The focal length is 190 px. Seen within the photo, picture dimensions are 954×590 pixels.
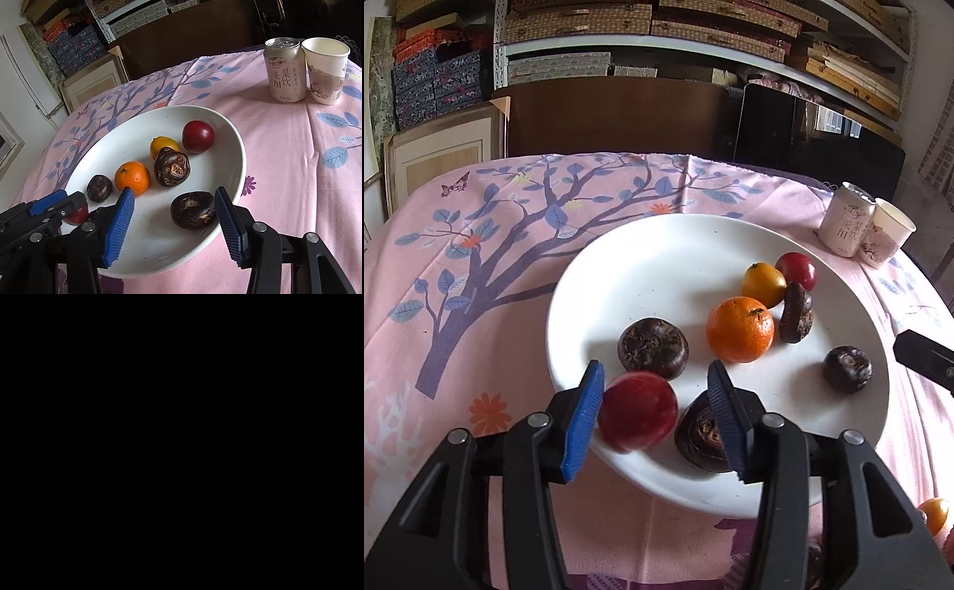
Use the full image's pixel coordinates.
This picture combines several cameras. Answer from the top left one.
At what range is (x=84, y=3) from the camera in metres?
1.113

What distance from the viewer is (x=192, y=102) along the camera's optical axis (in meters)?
0.342

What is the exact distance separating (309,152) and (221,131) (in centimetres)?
11.3

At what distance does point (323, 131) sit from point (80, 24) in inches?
66.34

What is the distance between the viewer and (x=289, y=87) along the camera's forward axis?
22.9 centimetres

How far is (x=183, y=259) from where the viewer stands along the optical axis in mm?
124

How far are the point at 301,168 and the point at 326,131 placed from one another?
6.7 centimetres

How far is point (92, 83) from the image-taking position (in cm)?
117.4

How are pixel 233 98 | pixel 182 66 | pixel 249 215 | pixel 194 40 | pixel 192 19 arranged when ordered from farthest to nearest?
pixel 194 40 → pixel 192 19 → pixel 182 66 → pixel 233 98 → pixel 249 215

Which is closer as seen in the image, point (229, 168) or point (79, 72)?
point (229, 168)

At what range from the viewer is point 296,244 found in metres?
0.067

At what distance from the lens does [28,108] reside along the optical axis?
1031mm

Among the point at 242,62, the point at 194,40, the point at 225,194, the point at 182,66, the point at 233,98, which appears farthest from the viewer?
the point at 194,40

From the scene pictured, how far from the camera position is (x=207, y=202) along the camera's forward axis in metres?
0.160

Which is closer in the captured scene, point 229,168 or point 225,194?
point 225,194

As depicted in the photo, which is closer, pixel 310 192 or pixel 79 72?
pixel 310 192

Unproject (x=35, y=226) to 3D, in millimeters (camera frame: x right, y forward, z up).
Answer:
(-119, 109, -66)

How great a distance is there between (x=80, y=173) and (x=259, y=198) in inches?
10.29

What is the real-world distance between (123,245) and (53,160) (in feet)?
1.201

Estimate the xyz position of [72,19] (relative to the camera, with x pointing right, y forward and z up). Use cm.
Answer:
(-90.0, 109.9, 106.5)

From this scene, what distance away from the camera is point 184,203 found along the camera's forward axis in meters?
0.168

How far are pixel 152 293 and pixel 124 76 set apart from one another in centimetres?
118.3

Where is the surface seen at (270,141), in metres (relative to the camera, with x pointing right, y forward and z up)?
(0.112, 0.215, 0.007)
